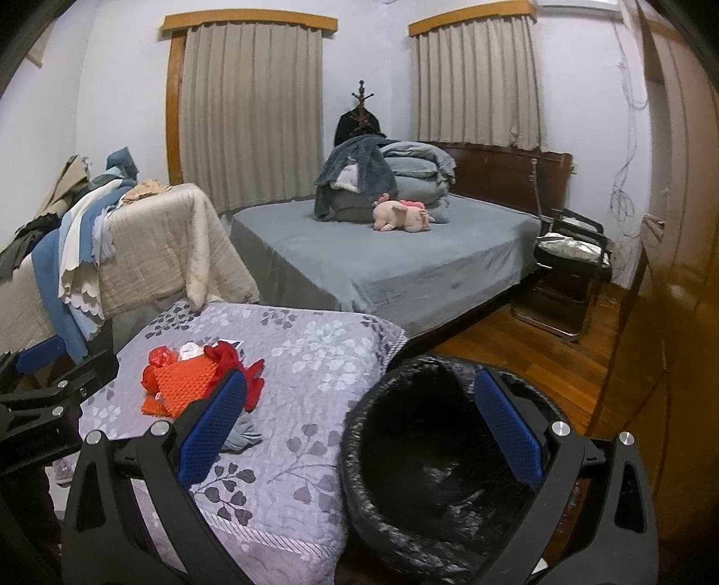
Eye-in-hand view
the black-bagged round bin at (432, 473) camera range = 41.7 centimeters
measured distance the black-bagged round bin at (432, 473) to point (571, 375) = 105.6 centimeters
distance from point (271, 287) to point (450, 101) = 249.6 centimeters
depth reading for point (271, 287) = 139.0 centimeters
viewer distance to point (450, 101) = 218.1 centimeters
